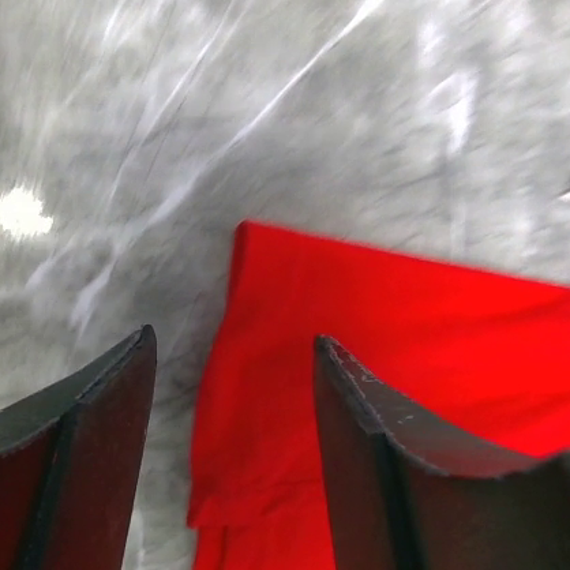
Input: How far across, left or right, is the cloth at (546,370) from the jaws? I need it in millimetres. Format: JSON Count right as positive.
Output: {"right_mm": 122}
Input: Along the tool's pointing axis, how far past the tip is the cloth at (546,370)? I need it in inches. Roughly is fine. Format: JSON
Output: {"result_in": 1}
